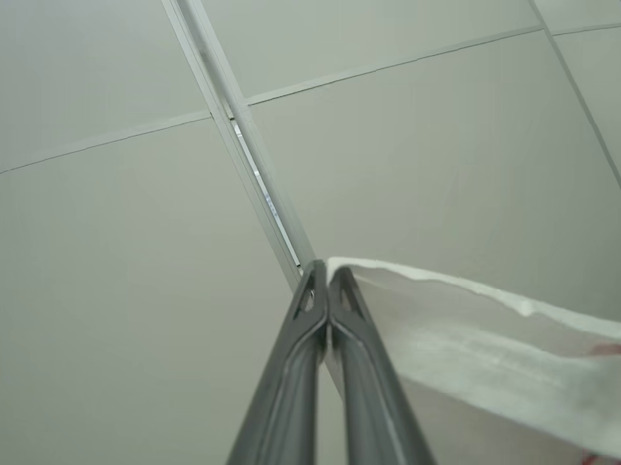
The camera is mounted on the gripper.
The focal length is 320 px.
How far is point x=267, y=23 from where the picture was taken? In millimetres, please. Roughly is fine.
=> 701
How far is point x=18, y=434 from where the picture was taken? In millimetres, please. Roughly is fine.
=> 465
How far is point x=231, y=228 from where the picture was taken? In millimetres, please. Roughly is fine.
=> 620
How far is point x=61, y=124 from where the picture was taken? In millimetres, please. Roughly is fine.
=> 567
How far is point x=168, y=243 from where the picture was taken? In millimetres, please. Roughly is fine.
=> 585
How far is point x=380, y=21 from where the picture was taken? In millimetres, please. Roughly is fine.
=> 764
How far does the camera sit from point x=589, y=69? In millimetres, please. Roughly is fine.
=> 830
